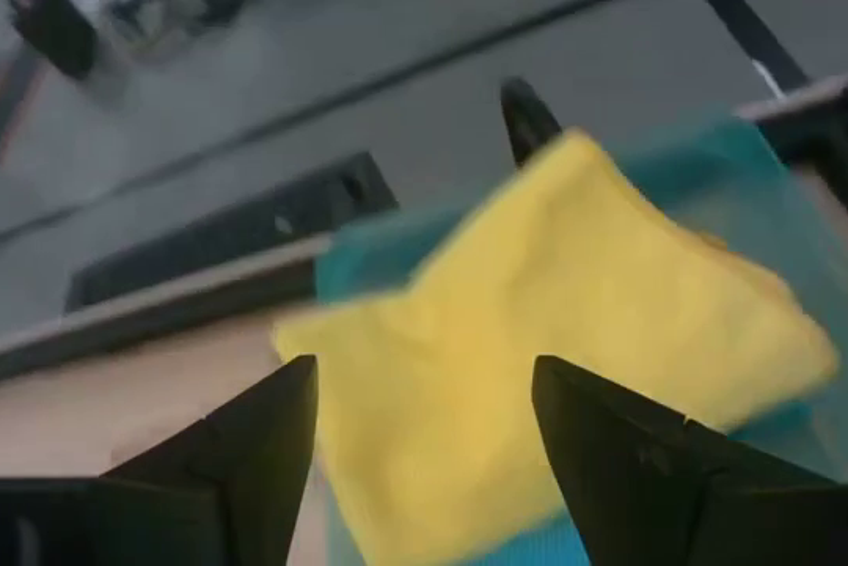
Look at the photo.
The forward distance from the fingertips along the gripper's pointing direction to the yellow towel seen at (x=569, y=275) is 9.4cm.
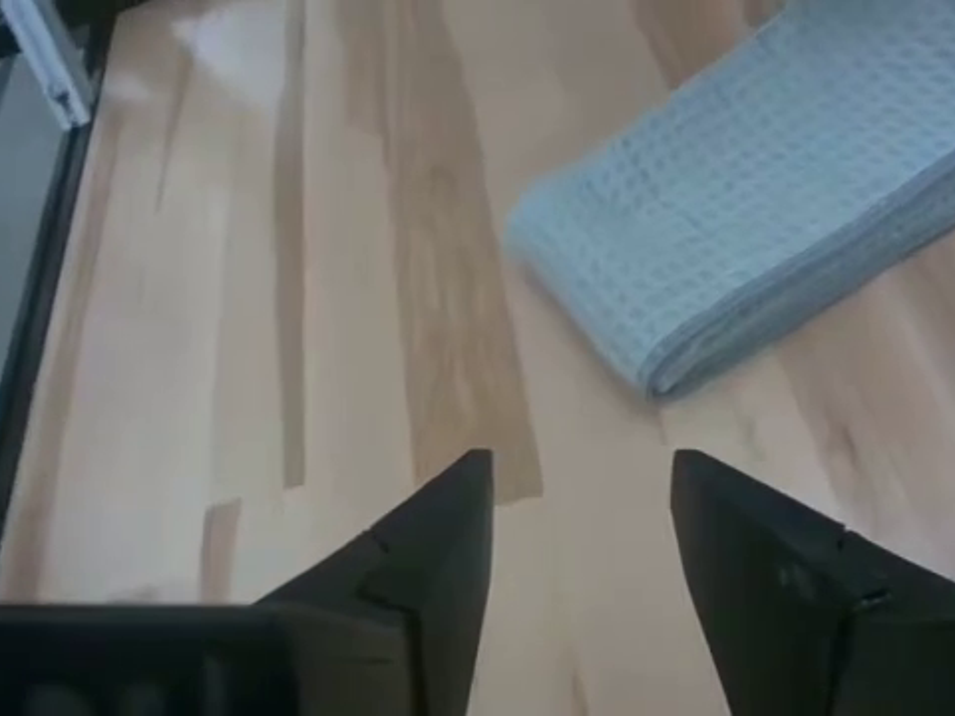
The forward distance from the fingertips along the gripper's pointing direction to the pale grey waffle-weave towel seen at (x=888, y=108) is 16.6cm.
